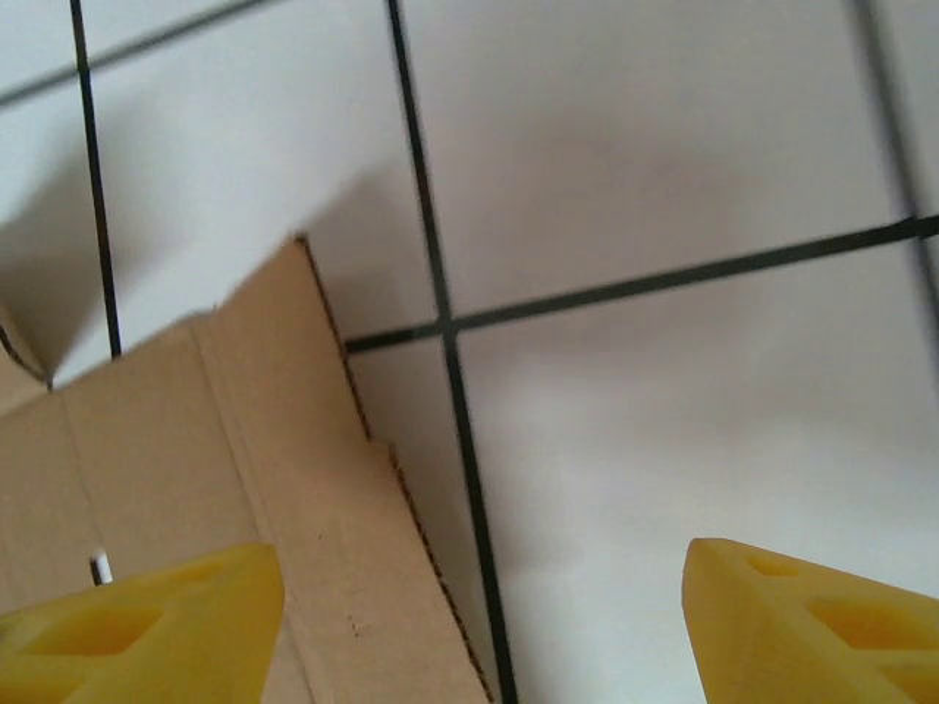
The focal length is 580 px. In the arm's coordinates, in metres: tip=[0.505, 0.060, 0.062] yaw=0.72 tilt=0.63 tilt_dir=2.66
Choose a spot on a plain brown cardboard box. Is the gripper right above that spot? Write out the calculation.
Plain brown cardboard box: at (220, 436)
Spot straight below the gripper: (526, 527)
Error right in the image ~ -0.082 m
Error up in the image ~ 0.022 m
Image right, in the arm's axes = (cos(yaw), sin(yaw)) = (cos(0.72), sin(0.72)) = (0.752, 0.659)
Image up, in the arm's axes = (-sin(yaw), cos(yaw)) = (-0.659, 0.752)
Move = error right * image right + error up * image up = -0.082 * (0.752, 0.659) + 0.022 * (-0.659, 0.752) = (-0.076, -0.037) m
New position = tip + move = (0.505, 0.060) + (-0.076, -0.037) = (0.429, 0.023) m
Length of the move = sqrt((-0.076)**2 + (-0.037)**2) = 0.085 m
Lined up (within 0.02 m)? 0.085 >= 0.02, so no
